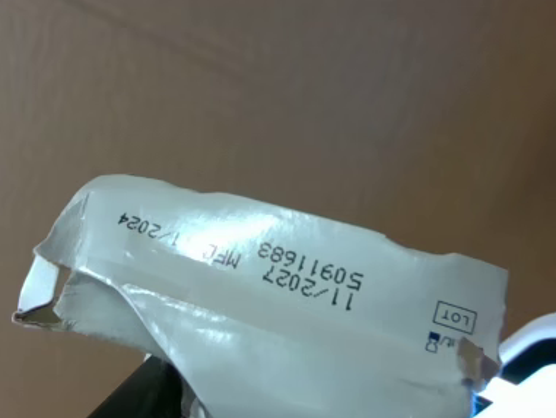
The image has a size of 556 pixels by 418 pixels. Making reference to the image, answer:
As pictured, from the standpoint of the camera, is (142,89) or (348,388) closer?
(348,388)

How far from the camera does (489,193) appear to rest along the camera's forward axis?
0.198 m

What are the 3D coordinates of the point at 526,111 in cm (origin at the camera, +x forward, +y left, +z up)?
(17.3, -9.1, 3.6)

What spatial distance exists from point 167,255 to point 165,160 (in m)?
0.149

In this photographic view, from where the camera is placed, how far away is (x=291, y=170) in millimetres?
211

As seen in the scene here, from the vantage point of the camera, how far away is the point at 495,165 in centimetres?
18.9

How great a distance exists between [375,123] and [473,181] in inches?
1.91

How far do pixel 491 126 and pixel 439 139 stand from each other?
0.062 ft

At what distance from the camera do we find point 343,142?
0.644 feet

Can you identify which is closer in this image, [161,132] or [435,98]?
[435,98]

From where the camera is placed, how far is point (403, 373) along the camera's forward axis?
0.069m

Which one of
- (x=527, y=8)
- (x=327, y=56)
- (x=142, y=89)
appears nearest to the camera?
(x=527, y=8)

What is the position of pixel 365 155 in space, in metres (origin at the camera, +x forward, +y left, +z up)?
(0.198, -0.037, 0.022)

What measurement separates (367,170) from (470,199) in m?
0.045

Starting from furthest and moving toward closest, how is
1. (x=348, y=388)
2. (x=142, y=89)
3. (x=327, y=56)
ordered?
1. (x=142, y=89)
2. (x=327, y=56)
3. (x=348, y=388)

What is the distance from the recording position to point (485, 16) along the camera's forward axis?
0.155 metres

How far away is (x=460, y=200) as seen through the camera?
20.3 cm

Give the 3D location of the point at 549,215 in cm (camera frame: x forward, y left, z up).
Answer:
(20.0, -11.4, -0.3)

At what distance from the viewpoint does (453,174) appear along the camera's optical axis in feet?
0.642

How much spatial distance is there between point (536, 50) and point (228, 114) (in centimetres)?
11.6

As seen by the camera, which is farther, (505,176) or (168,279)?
(505,176)

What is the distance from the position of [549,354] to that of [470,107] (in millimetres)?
88

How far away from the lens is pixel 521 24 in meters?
0.154
